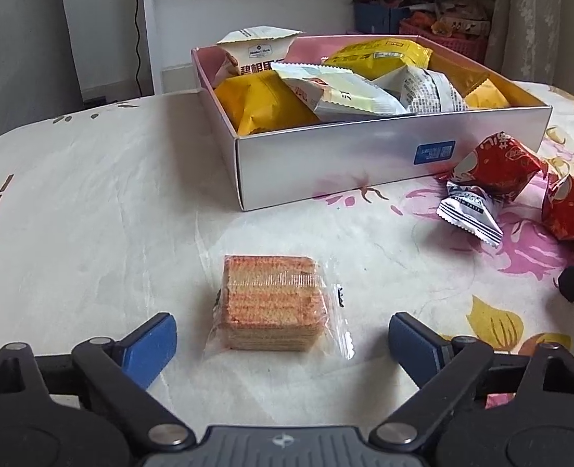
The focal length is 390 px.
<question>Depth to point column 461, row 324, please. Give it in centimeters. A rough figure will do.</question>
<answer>16 centimeters</answer>
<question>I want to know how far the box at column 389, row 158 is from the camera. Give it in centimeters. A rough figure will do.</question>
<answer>22 centimeters</answer>
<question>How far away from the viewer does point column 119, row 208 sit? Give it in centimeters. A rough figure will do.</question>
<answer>21 centimeters</answer>
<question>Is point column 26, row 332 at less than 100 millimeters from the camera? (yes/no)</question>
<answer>no</answer>
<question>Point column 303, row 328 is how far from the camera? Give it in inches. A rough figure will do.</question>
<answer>6 inches</answer>
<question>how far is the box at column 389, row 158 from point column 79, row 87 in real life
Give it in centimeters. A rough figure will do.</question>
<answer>102 centimeters</answer>
